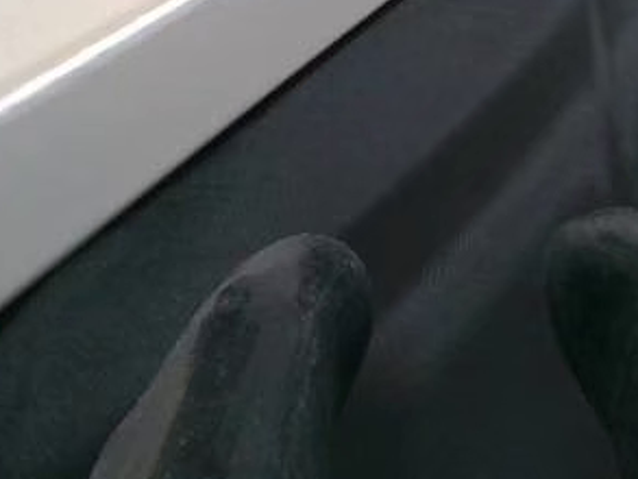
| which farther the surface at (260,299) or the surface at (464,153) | The surface at (464,153) |
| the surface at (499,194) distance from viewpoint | 179mm |
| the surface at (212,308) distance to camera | 82mm |
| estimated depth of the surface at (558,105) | 208mm |
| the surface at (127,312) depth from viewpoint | 142mm |
